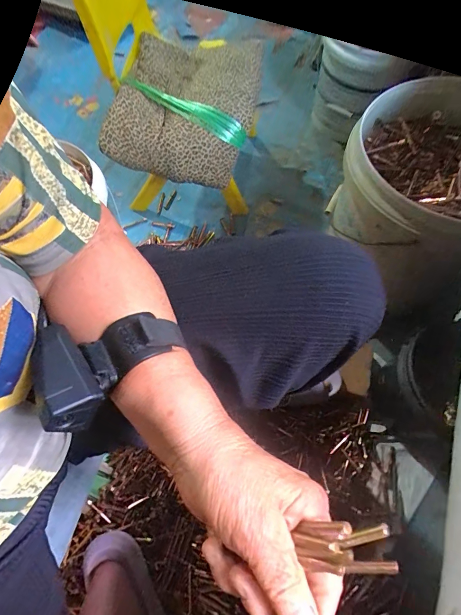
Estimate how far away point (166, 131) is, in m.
0.638
